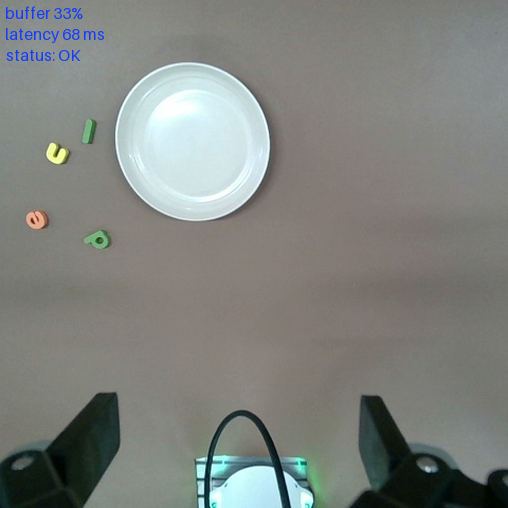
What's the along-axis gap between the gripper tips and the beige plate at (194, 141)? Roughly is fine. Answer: 405mm.
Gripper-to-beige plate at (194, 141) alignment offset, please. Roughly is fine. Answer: 87mm left, 167mm up.
